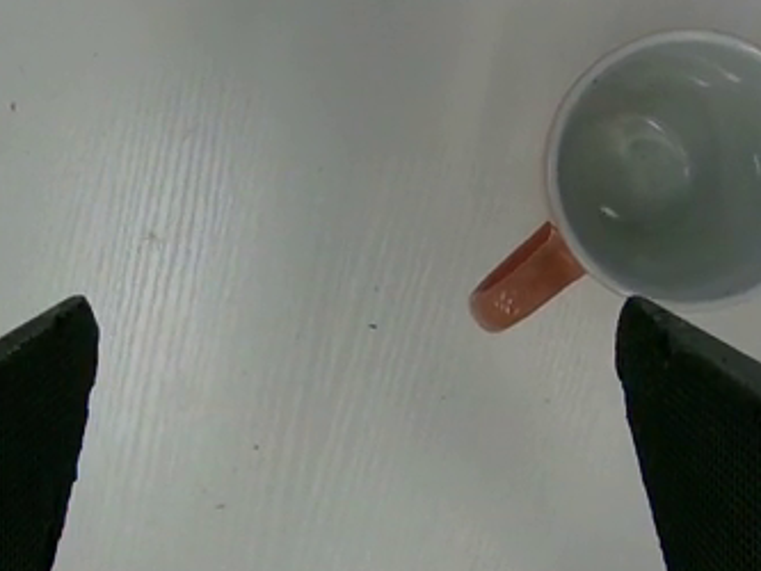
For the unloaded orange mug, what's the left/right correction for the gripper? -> Right: 12.9 centimeters.
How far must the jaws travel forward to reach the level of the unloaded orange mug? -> 15.6 centimeters.
